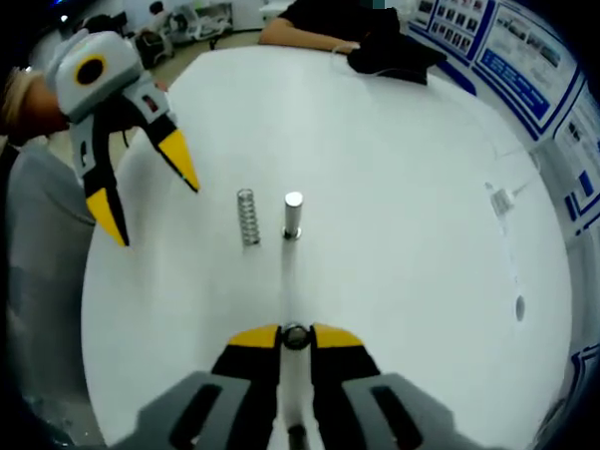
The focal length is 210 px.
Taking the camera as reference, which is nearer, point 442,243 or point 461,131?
point 442,243

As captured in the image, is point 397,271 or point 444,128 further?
point 444,128

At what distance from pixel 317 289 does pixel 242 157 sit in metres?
0.162

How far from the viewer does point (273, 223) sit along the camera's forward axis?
0.190m

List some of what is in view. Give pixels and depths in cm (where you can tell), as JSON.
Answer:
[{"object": "person", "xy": [343, 20]}, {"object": "loose spring", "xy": [246, 218], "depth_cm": 18.4}]

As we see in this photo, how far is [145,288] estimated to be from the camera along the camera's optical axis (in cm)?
15.1

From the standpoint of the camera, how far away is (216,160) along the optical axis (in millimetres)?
219

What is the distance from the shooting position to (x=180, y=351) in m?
0.133

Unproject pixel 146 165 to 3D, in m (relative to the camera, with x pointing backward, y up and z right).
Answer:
(-0.212, 0.079, -0.200)

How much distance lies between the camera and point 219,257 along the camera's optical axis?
0.172m

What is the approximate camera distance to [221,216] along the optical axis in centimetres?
18.9

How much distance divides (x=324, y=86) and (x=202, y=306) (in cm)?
37.2

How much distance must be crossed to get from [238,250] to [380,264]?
12.8cm

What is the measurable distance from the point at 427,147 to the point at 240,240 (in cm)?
29.3

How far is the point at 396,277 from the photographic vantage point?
6.91 inches

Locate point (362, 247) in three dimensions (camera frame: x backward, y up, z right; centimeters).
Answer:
(-18.6, -2.1, 5.7)

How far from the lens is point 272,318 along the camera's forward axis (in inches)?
6.06

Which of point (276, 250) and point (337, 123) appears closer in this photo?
point (276, 250)
